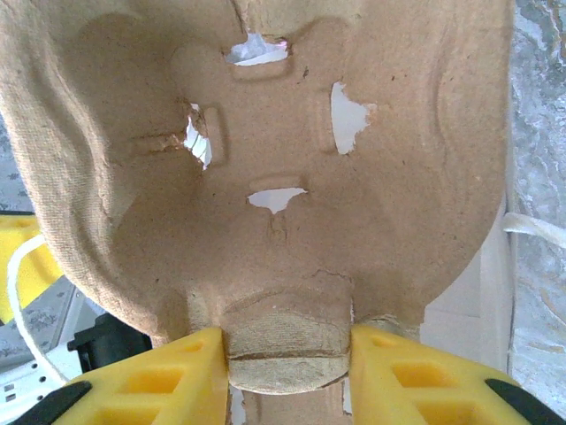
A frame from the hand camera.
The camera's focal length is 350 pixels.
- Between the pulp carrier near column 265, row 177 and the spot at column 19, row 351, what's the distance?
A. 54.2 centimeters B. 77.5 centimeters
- B
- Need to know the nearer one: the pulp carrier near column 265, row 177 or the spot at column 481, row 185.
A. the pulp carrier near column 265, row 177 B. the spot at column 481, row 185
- B
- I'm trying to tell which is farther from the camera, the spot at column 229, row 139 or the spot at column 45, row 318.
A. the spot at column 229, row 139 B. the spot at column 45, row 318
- B
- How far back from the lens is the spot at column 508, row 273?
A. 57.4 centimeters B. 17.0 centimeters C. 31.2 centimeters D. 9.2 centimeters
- C
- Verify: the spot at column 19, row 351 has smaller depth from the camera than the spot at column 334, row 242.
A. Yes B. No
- B
